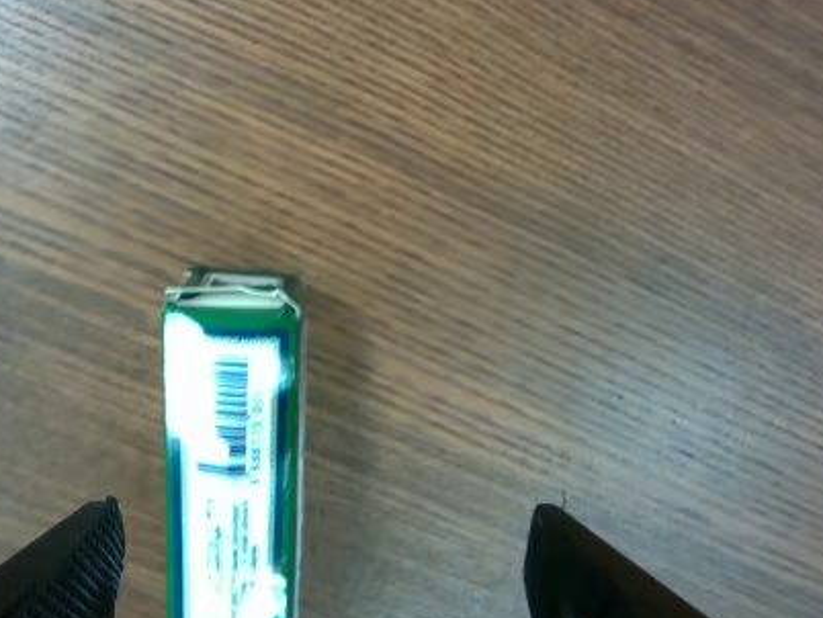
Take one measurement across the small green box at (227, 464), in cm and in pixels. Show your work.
Actual size ≈ 2.5 cm
Edge pixels: (166, 464), (301, 464)
Size in the image = 301 − 166 = 135 px
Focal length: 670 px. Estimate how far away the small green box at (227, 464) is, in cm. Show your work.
Distance from the camera = focal length × actual size ÷ size in the image = 670 × 2.5 ÷ 135 = 12.4 cm
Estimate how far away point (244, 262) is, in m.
0.149
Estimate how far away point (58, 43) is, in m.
0.138
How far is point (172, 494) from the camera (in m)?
0.122
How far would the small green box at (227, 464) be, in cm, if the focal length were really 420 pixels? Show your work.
Distance from the camera = focal length × actual size ÷ size in the image = 420 × 2.5 ÷ 135 = 7.8 cm
